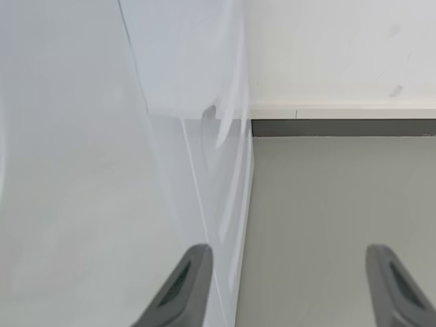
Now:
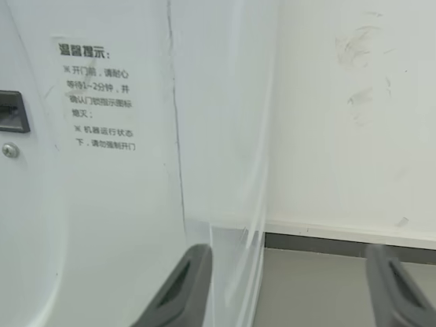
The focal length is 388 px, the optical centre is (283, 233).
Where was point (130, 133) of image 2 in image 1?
out of view
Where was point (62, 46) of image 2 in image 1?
out of view
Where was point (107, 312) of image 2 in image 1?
[60, 169]
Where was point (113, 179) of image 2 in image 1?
out of view
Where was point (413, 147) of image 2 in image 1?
[402, 0]
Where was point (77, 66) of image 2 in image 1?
out of view
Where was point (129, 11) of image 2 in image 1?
out of view
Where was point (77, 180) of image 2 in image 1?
out of view
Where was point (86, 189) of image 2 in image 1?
out of view
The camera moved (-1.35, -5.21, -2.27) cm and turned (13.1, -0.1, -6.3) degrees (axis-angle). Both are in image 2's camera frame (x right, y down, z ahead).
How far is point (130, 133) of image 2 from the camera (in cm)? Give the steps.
In image 1: out of view, so can't triangulate
Estimated depth ~ 18.9 cm
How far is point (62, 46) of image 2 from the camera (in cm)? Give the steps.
In image 1: out of view, so can't triangulate
Estimated depth ~ 16.9 cm
